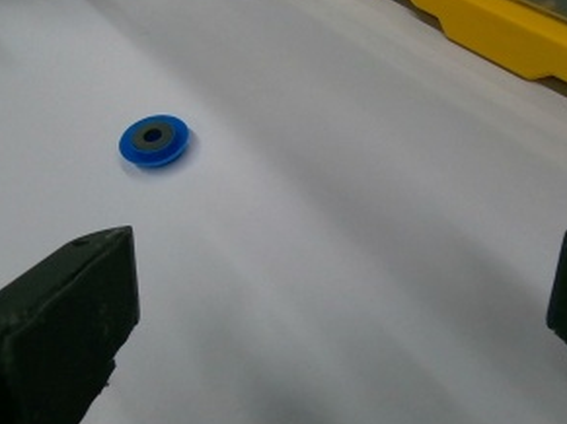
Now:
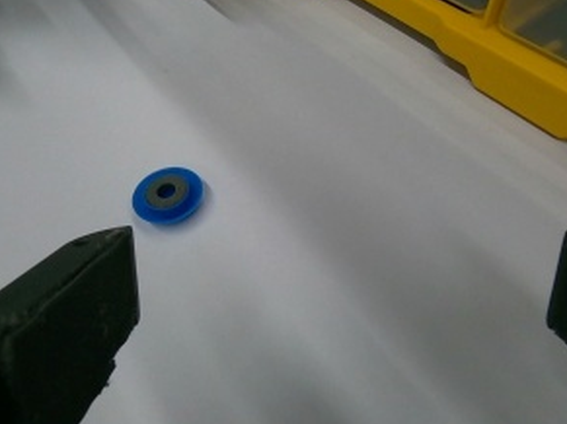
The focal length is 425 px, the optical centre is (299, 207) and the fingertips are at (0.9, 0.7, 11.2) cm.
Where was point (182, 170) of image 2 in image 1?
[168, 117]
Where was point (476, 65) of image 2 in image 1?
[447, 15]
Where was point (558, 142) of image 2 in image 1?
[527, 83]
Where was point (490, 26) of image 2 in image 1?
out of view
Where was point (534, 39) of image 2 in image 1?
out of view
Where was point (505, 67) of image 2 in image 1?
[475, 13]
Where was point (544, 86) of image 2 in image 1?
[513, 29]
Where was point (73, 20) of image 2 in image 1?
out of view
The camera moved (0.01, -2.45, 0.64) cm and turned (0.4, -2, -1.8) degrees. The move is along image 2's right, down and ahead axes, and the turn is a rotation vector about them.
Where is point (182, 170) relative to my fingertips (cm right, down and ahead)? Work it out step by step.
Match in image 1: (168, 117)
Lens distortion: small
Corrected for the turn = (168, 117) rotated by (-0.4, 2, 1.8) degrees = (187, 117)
Disparity in y = 117 - 170 = -53 px
Pixels from centre = 117 - 207 = -90 px
Depth = (focal length · move down - pixels from centre · move ahead) / disparity = (425 · (-2.45) - (-90) · 0.64) / (-53) = (-1041.25 - (-57.6)) / (-53) = -983.65 / (-53) = 18.6 cm
Right of the camera = (x - centre x) · depth / focal length = (182 - 299) · 18.6 / 425 = -5.1 cm
Down from the camera = (y - centre y) · depth / focal length = (170 - 207) · 18.6 / 425 = -1.6 cm
Offset = (right, down, depth) - fingertips = (-5.1, -1.6, 18.6) - (0.9, 0.7, 11.2) = (-6.0, -2.3, 7.4) cm
Would the fingertips close on that exact spot? no
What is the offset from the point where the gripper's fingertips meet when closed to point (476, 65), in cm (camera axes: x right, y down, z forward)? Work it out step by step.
Match in image 1: (447, 15)
Lens distortion: small
Corrected for the turn = (447, 15) rotated by (-0.4, 2, 1.8) degrees = (469, 21)
Disparity in y = 21 - 65 = -44 px
Pixels from centre = 21 - 207 = -186 px
Depth = (focal length · move down - pixels from centre · move ahead) / disparity = (425 · (-2.45) - (-186) · 0.64) / (-44) = (-1041.25 - (-119.04)) / (-44) = -922.21 / (-44) = 21.0 cm
Right of the camera ≈ 8.8 cm
Down from the camera ≈ -7.1 cm
Offset = (right, down, depth) - fingertips = (8.8, -7.1, 21.0) - (0.9, 0.7, 11.2) = (7.9, -7.8, 9.8) cm
Would the fingertips close on that exact spot? no
